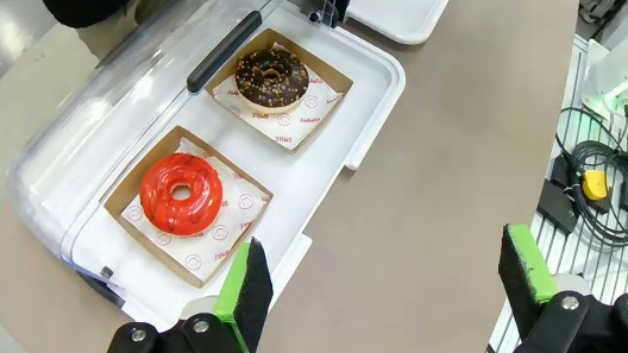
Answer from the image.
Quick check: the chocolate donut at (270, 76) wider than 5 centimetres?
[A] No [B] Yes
B
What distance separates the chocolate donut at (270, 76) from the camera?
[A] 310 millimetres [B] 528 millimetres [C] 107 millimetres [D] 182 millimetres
B
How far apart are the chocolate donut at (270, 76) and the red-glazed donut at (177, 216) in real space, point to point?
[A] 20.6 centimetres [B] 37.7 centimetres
A
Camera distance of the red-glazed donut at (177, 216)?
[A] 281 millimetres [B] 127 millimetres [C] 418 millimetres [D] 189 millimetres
C
